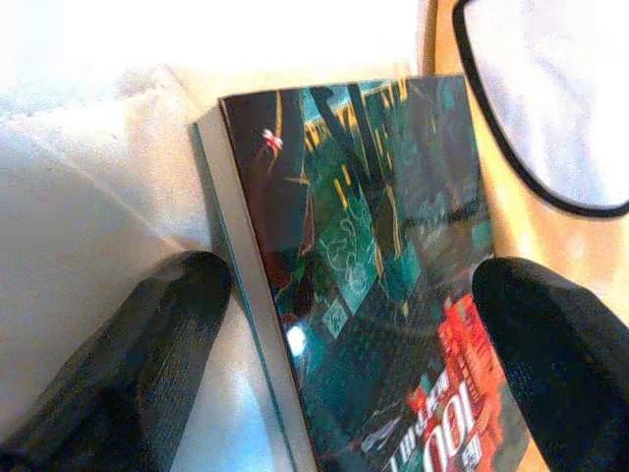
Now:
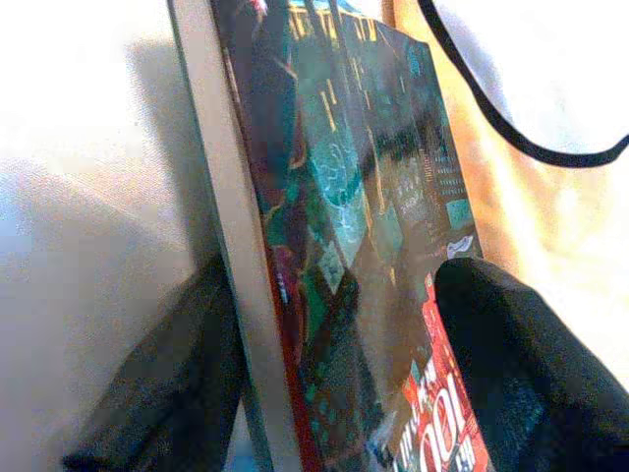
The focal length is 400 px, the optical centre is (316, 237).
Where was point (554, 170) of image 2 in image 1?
[569, 218]
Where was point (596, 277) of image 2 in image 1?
hidden
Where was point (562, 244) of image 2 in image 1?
hidden
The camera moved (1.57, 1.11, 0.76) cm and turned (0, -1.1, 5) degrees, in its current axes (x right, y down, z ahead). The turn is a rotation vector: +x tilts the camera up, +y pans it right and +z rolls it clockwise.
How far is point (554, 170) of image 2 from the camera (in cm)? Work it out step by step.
Same point in image 1: (569, 218)
Lens distortion: small
With the camera's turn undone = (569, 218) rotated by (0, 1.1, -5) degrees = (577, 195)
Shift in y = 195 - 170 = 25 px
Pixels from centre = 195 - 237 = -42 px
Depth = (focal length · move down - pixels from centre · move ahead) / shift = (400 · 1.11 - (-42) · 0.76) / 25 = (444 - (-31.92)) / 25 = 475.92 / 25 = 19.0 cm
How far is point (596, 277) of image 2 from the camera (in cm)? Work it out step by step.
Same point in image 1: hidden, so can't triangulate
Depth by eye ≈ 19.7 cm
